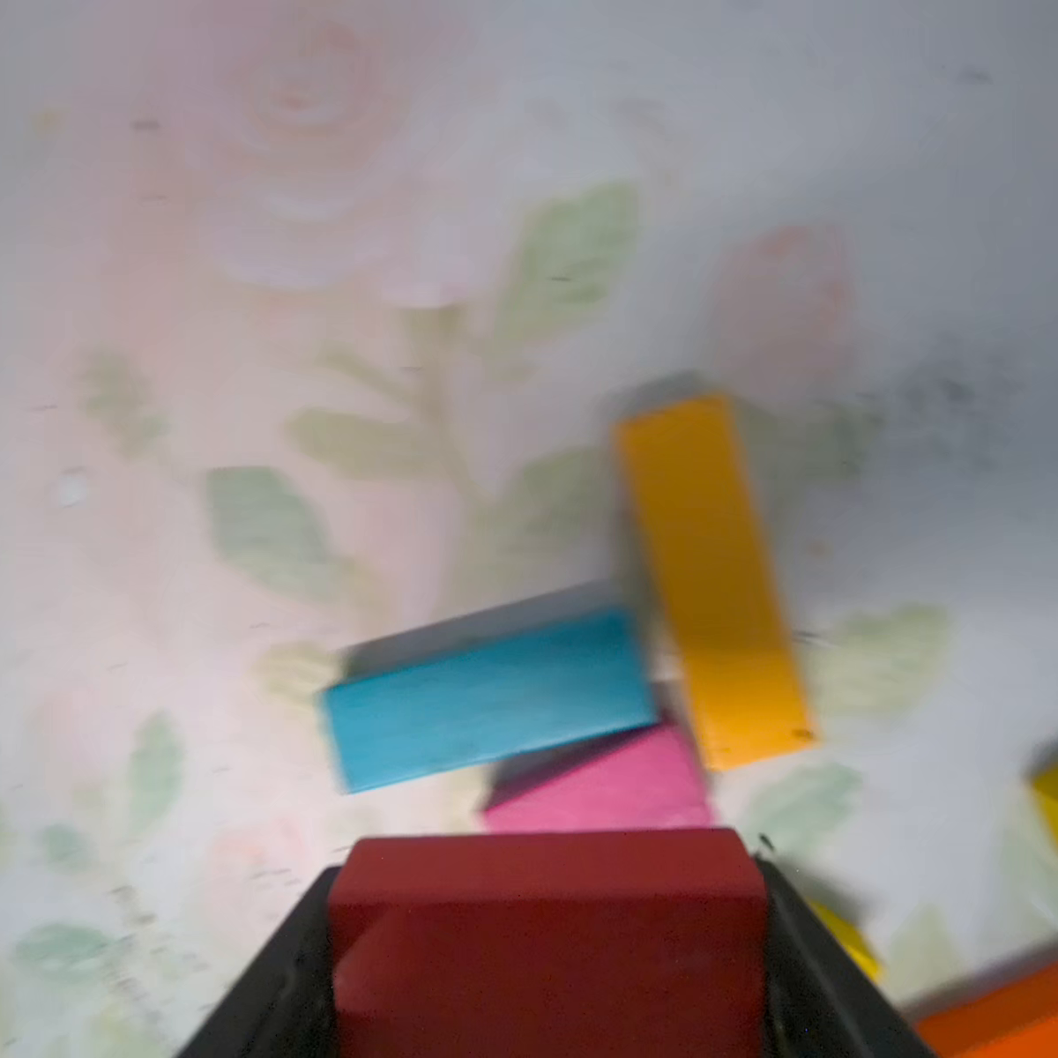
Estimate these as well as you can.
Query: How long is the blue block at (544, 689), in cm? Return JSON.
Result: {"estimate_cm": 8.9}
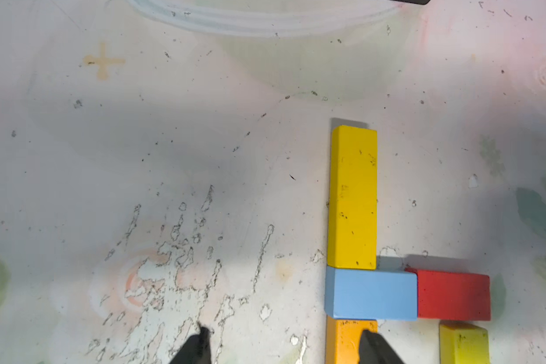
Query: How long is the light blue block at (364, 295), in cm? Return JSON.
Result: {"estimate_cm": 6.2}
